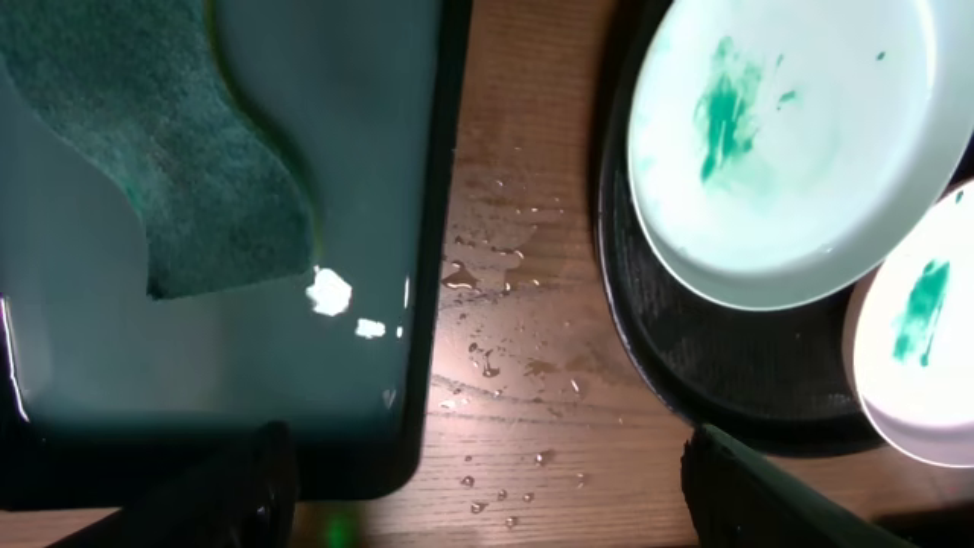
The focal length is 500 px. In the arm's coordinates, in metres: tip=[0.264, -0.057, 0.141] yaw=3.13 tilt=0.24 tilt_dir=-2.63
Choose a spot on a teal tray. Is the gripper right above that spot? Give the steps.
Teal tray: at (230, 358)
Going straight down, the gripper lands at: (423, 245)
Offset right in the picture: about -0.093 m
Offset up in the picture: about -0.052 m
Picture right, in the arm's axes = (cos(yaw), sin(yaw)) = (cos(3.13), sin(3.13)) = (-1.000, 0.012)
Picture up, in the arm's axes = (-sin(yaw), cos(yaw)) = (-0.012, -1.000)
Move = offset right * picture right + offset up * picture up = -0.093 * (-1.000, 0.012) + (-0.052) * (-0.012, -1.000) = (0.094, 0.051) m
New position = tip + move = (0.264, -0.057) + (0.094, 0.051) = (0.358, -0.006) m
Length of the move = sqrt(0.094^2 + 0.051^2) = 0.107 m
Lined up (within 0.02 m)? 0.107 >= 0.02, so no
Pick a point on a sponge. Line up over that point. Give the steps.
Sponge: at (169, 152)
Going straight down, the gripper lands at: (423, 245)
Offset right in the picture: about -0.093 m
Offset up in the picture: about 0.045 m
Picture right, in the arm's axes = (cos(yaw), sin(yaw)) = (cos(3.13), sin(3.13)) = (-1.000, 0.012)
Picture up, in the arm's axes = (-sin(yaw), cos(yaw)) = (-0.012, -1.000)
Move = offset right * picture right + offset up * picture up = -0.093 * (-1.000, 0.012) + 0.045 * (-0.012, -1.000) = (0.092, -0.046) m
New position = tip + move = (0.264, -0.057) + (0.092, -0.046) = (0.356, -0.103) m
Length of the move = sqrt(0.092^2 + (-0.046)^2) = 0.103 m
Lined up before moving (within 0.02 m)? 0.103 >= 0.02, so no
